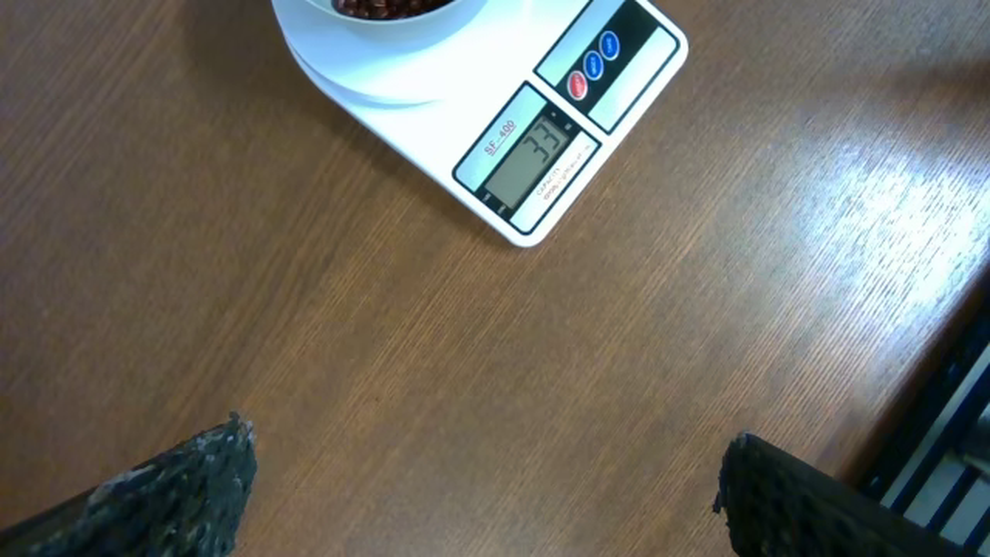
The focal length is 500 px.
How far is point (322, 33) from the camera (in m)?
0.263
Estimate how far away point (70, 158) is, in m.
0.309
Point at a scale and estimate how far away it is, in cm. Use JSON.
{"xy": [506, 102], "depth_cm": 27.8}
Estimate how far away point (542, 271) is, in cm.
29.5
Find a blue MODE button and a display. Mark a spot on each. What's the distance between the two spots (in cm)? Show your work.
Blue MODE button: at (610, 39), depth ≈ 28.0 cm
Display: at (545, 140), depth ≈ 28.0 cm
Offset across the image ≈ 6.8 cm
Depth offset = 28.0 - 28.0 = 0.0 cm
Total distance = √(offset across the image² + depth offset²) = √(6.8² + 0.0²) = 6.8 cm
